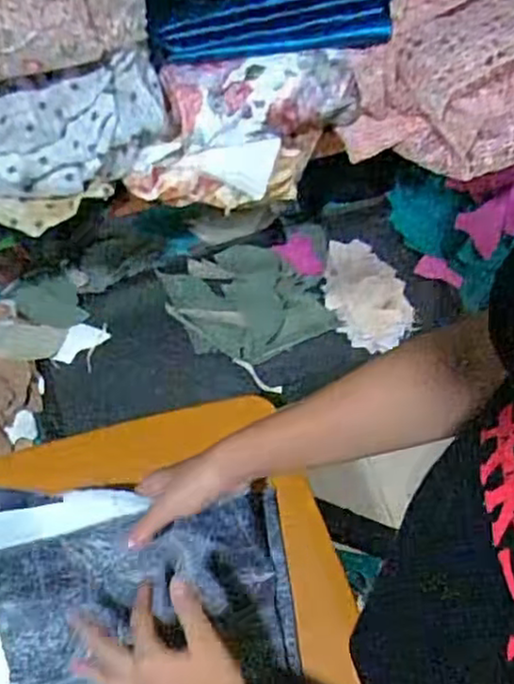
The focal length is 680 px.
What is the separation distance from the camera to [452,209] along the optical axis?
0.912m

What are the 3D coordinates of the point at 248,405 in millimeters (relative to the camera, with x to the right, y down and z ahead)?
(-8, 70, 707)

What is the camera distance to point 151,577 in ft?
1.904

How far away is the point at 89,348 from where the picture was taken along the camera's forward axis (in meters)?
0.841

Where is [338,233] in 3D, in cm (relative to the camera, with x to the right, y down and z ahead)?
(10.5, -13.0, 91.6)

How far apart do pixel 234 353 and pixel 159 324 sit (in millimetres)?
99

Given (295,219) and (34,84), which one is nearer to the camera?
(34,84)

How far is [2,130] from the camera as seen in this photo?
1.779 ft

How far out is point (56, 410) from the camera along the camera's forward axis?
811 millimetres

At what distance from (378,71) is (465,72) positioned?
2.91 inches

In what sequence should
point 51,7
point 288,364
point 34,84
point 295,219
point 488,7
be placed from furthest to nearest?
point 295,219 > point 288,364 > point 488,7 > point 34,84 > point 51,7

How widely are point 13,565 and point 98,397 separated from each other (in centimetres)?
26.2

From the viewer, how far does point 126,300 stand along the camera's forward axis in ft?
2.880

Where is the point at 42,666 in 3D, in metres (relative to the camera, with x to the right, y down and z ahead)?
(-0.184, 0.279, 0.551)

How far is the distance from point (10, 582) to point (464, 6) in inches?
23.99

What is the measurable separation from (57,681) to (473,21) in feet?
2.079

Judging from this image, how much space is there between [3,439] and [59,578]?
0.855 ft

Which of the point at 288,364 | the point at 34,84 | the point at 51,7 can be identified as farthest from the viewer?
the point at 288,364

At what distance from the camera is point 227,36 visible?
0.582 meters

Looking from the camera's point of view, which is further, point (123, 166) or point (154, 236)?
point (154, 236)

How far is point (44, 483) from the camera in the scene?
681mm

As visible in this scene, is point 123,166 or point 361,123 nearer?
point 123,166

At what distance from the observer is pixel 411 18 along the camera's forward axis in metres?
0.597
